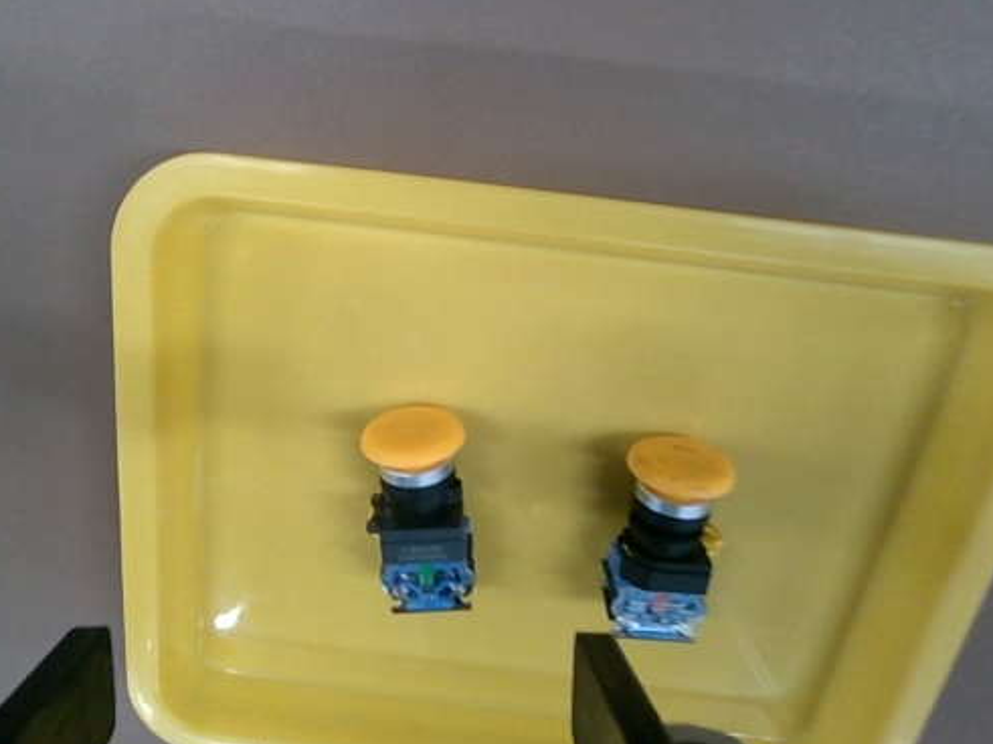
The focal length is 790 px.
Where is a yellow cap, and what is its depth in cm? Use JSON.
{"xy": [409, 439], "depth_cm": 29.6}
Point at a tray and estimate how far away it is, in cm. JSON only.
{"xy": [864, 368], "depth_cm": 29.5}
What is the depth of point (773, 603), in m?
0.337
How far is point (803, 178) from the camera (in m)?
0.272
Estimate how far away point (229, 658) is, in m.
0.364
